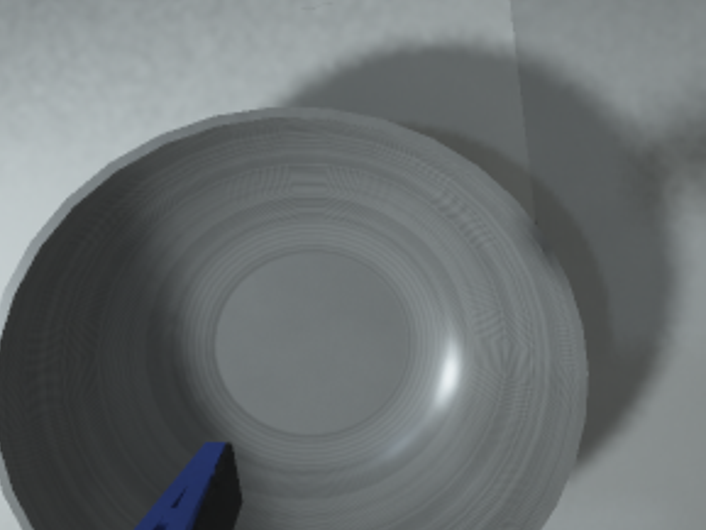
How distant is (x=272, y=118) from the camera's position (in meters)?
0.191

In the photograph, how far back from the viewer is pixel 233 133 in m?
0.203

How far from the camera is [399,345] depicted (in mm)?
265

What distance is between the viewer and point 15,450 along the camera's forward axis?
0.218 meters

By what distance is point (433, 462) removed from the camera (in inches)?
10.36

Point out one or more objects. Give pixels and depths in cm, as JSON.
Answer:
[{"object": "bowl", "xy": [301, 352], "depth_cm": 26.6}]

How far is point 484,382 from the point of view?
0.253 meters

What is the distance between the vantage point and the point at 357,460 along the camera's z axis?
0.898 ft

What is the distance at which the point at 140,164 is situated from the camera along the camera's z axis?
19.8 cm
